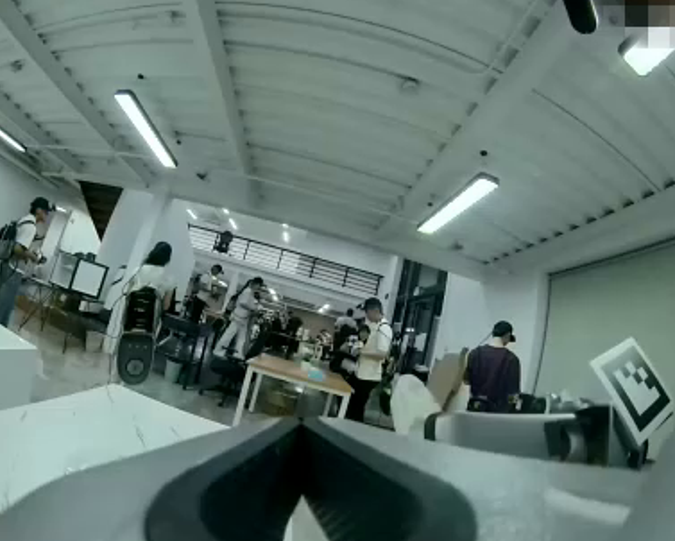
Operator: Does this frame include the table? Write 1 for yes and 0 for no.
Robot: 1
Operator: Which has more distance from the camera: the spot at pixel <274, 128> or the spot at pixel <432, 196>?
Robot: spot at pixel <432, 196>
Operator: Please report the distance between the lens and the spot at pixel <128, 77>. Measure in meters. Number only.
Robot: 1.80
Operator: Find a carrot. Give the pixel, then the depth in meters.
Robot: no carrot in view
